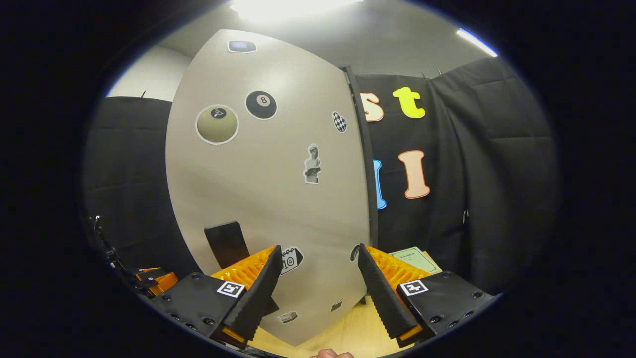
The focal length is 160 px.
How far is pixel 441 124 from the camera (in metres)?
0.339

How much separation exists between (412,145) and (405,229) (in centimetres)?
27.1

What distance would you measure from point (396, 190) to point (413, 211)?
8.9 centimetres

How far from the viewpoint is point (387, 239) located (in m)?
0.396

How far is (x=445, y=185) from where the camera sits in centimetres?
34.3

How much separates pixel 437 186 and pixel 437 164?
71 millimetres

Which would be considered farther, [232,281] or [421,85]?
[421,85]

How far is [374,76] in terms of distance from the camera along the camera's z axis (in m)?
0.391

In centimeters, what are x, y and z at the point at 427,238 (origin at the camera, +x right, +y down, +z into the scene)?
(33.4, 19.3, 37.5)

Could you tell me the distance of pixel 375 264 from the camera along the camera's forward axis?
97mm

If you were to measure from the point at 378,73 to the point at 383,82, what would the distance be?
50 millimetres

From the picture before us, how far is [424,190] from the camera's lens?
0.374 metres

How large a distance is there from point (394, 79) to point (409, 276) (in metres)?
0.586

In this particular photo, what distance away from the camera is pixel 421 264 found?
0.771 ft

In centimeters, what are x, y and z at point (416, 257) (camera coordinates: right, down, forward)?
(21.4, 18.7, 26.4)

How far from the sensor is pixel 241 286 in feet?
0.198

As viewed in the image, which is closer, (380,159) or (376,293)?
(376,293)

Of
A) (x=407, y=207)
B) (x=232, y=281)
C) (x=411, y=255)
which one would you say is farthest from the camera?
(x=407, y=207)

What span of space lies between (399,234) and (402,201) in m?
0.113

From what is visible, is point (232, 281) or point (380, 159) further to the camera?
point (380, 159)

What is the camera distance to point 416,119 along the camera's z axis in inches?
14.60

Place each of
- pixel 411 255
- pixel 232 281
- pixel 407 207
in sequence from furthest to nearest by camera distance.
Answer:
pixel 407 207 → pixel 411 255 → pixel 232 281

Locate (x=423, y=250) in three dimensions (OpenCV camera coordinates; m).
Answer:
(0.331, 0.242, 0.380)
